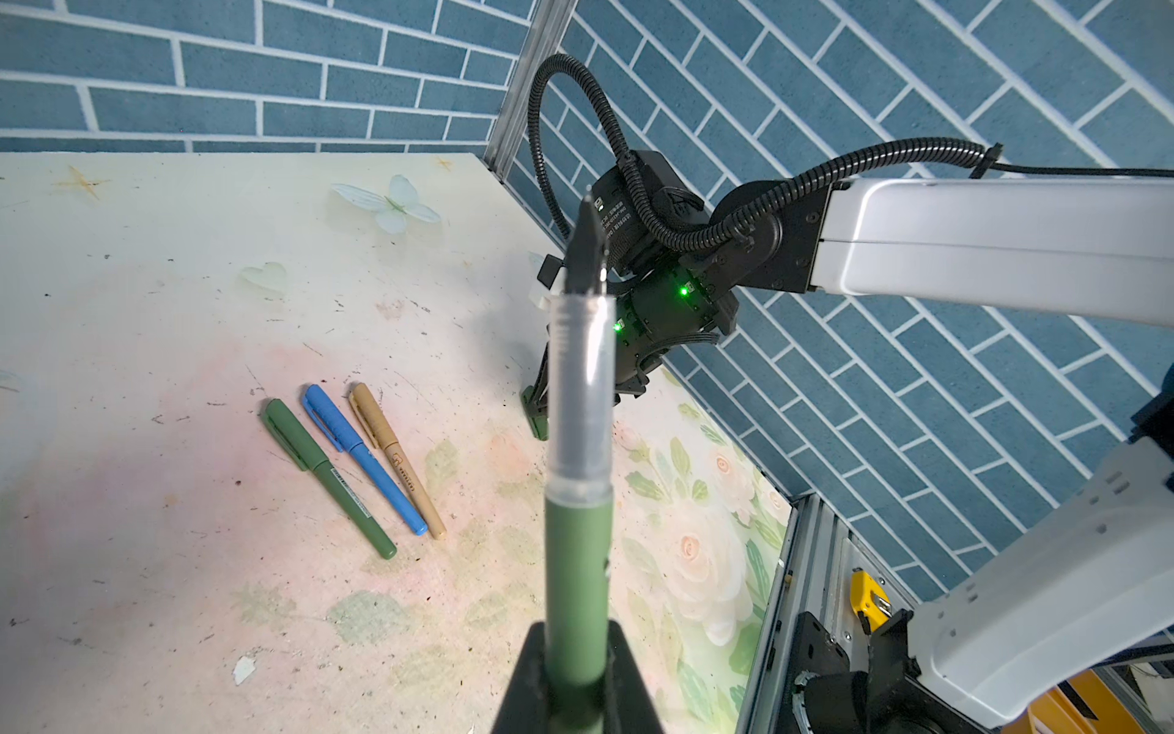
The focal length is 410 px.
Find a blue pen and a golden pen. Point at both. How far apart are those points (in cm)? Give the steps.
Blue pen: at (320, 406), depth ≈ 31.0 cm
Golden pen: at (364, 406), depth ≈ 32.9 cm
Difference across the image ≈ 2.4 cm
Depth difference = 32.9 - 31.0 = 1.9 cm
Total distance = √(difference across the image² + depth difference²) = √(2.4² + 1.9²) = 3.1 cm
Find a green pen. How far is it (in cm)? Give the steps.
Pixel: (283, 424)
Edge pixels: (267, 404), (390, 558)
Span in the image = √((390 - 267)² + (558 - 404)²) = 197 px
Actual span ≈ 13.5 cm
Distance = focal length · actual span / span in the image = 410 · 13.5 / 197 = 28.1 cm
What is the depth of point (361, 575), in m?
0.277
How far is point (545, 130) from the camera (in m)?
0.632
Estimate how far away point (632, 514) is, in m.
0.424
